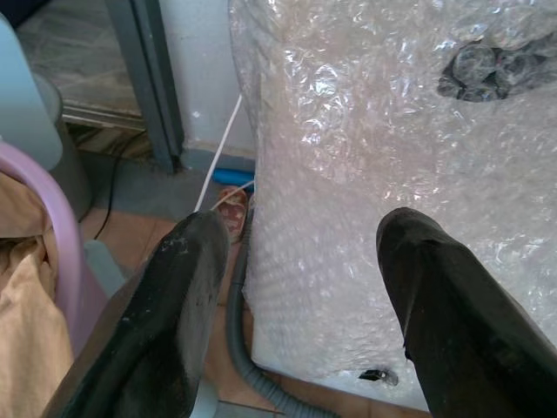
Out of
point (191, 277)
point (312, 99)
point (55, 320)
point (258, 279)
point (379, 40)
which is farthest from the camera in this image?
point (258, 279)

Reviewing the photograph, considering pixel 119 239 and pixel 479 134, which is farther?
pixel 119 239

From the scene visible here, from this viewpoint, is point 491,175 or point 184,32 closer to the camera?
point 491,175

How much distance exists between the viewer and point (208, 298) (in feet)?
0.276

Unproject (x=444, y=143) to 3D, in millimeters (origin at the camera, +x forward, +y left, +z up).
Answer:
(127, -59, 23)

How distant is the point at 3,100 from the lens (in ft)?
1.191

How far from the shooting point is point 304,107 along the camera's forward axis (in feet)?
0.457

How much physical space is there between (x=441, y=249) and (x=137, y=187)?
1.001 meters

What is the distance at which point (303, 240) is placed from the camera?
198mm

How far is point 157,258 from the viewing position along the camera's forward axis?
72mm

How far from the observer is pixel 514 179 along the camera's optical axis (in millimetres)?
131

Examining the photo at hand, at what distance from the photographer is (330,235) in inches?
7.20

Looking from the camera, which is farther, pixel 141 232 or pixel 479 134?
pixel 141 232

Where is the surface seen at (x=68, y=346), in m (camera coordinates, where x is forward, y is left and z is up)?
(0.194, 0.118, -0.077)

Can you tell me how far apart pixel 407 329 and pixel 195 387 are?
51 millimetres

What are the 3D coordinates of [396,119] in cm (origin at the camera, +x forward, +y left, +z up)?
(12.7, -4.1, 3.1)

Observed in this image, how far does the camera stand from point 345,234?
17.7cm

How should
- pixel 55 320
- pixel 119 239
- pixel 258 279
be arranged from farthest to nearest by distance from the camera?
1. pixel 119 239
2. pixel 258 279
3. pixel 55 320

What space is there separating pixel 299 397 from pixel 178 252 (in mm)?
772

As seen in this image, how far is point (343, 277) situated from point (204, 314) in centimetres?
13.9

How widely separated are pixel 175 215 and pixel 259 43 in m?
0.852

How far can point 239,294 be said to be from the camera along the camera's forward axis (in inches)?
32.72

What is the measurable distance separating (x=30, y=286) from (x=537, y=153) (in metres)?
0.251
